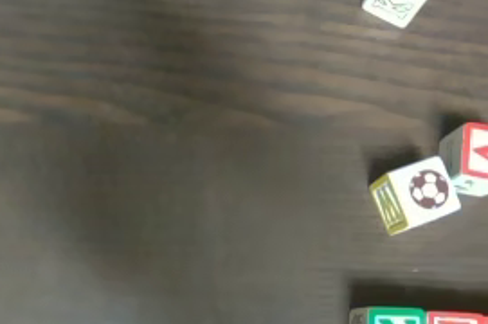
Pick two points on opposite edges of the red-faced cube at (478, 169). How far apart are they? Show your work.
Physical span ≈ 3.8 cm
Endpoints: (478, 123), (478, 195)
Span in pixels = 195 − 123 = 72 px
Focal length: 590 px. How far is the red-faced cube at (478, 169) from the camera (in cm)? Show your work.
Depth = focal length × physical span / span in pixels = 590 × 3.8 / 72 = 31.1 cm
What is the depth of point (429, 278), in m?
0.323
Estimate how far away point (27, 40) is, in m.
0.329
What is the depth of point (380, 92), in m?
0.339
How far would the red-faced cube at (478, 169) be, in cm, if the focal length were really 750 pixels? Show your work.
Depth = focal length × physical span / span in pixels = 750 × 3.8 / 72 = 39.6 cm
